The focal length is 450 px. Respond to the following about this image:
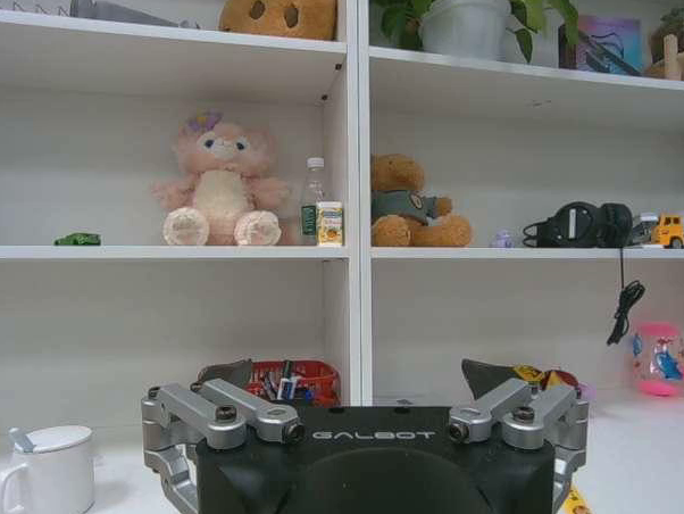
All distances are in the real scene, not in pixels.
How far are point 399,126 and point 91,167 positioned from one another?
0.66 meters

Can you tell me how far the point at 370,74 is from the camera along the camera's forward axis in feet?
2.73

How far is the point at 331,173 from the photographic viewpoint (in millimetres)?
886

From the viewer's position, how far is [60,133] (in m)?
0.86

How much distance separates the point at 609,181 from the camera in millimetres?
1150

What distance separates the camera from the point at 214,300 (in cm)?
91.6

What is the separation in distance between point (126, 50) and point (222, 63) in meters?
0.15

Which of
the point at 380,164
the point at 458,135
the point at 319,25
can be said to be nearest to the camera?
the point at 319,25

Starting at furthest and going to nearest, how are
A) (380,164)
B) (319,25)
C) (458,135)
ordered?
(458,135) → (380,164) → (319,25)

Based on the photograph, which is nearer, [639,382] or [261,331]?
[261,331]

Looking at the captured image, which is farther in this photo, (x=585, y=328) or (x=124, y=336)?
(x=585, y=328)

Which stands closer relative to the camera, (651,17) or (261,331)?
(261,331)

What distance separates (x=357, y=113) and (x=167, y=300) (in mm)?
524

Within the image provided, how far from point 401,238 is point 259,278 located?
1.082ft

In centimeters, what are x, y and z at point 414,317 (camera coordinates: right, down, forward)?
(16.6, 14.1, 102.1)

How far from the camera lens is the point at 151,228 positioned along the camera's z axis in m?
0.89

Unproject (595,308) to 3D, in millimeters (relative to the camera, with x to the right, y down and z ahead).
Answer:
(647, 132, 1128)

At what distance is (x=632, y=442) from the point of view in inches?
30.86

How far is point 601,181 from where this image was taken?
1145mm

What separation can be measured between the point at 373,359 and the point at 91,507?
1.960 ft

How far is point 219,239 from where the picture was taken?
0.78m

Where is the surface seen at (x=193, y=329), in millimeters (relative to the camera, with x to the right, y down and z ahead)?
(-304, 149, 905)

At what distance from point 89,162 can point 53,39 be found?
0.25m
